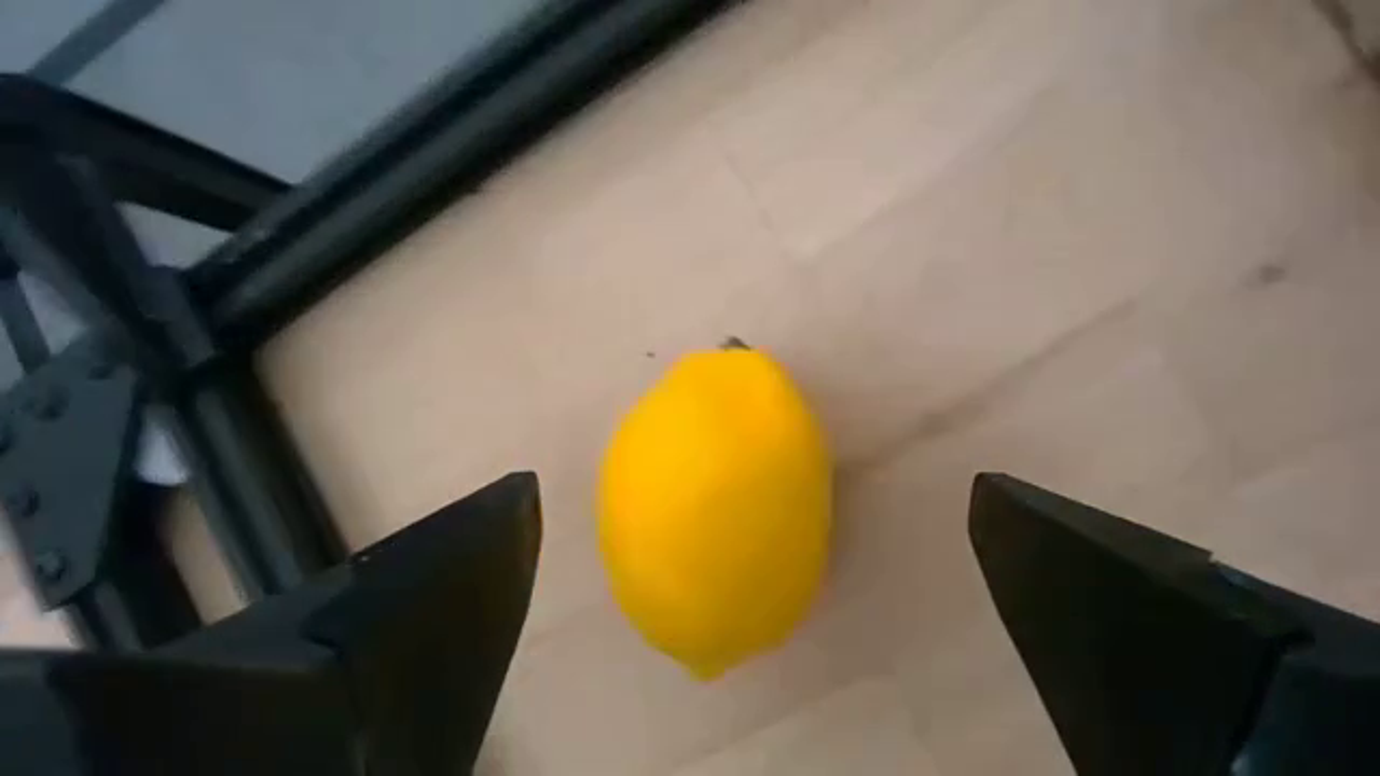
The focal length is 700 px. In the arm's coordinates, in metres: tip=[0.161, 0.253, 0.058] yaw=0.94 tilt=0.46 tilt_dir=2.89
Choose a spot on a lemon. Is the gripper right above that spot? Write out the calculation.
Lemon: at (716, 466)
Where the gripper would land: (770, 505)
Offset right in the image: about -0.009 m
Offset up in the image: about 0.007 m
Image right, in the arm's axes = (cos(yaw), sin(yaw)) = (cos(0.94), sin(0.94)) = (0.590, 0.808)
Image up, in the arm's axes = (-sin(yaw), cos(yaw)) = (-0.808, 0.590)
Move = offset right * image right + offset up * image up = -0.009 * (0.590, 0.808) + 0.007 * (-0.808, 0.590) = (-0.011, -0.003) m
New position = tip + move = (0.161, 0.253) + (-0.011, -0.003) = (0.150, 0.250) m
Length of the move = sqrt((-0.011)^2 + (-0.003)^2) = 0.011 m
Lined up (within 0.02 m)? 0.011 < 0.02, so yes
